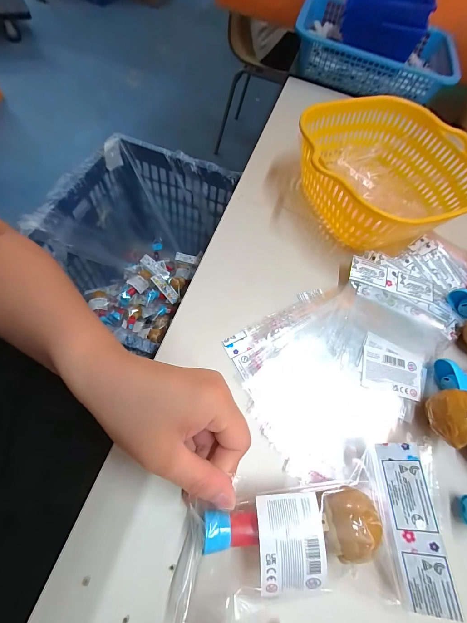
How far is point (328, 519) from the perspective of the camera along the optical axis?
181 millimetres

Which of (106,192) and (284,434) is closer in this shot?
(284,434)

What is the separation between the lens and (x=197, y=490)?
0.169 meters

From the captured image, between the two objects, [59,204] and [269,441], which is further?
[59,204]

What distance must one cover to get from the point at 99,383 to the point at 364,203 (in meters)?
0.271

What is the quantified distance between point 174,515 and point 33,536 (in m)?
0.245

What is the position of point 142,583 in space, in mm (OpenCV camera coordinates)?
(-61, 184, 182)

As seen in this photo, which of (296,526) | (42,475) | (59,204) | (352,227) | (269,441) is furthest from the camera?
(59,204)

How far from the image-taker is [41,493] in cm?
34.0

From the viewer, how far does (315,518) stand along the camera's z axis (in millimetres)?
173

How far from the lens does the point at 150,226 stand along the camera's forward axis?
1077 millimetres

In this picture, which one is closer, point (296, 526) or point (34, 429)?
point (296, 526)

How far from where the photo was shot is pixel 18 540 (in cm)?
30.9

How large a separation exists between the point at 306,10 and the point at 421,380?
0.754 m

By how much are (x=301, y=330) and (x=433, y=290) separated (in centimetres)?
16.7

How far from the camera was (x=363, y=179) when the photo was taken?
1.251 feet

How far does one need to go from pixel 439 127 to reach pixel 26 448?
2.194 ft

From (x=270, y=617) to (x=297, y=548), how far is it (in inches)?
2.46

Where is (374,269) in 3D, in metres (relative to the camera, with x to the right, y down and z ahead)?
(0.156, -0.046, 0.307)

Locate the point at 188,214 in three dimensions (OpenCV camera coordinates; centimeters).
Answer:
(-16.7, -36.2, 106.5)

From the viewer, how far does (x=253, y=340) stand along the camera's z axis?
272 millimetres

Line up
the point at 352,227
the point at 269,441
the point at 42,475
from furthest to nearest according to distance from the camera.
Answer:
the point at 42,475, the point at 352,227, the point at 269,441

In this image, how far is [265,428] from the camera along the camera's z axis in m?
0.233
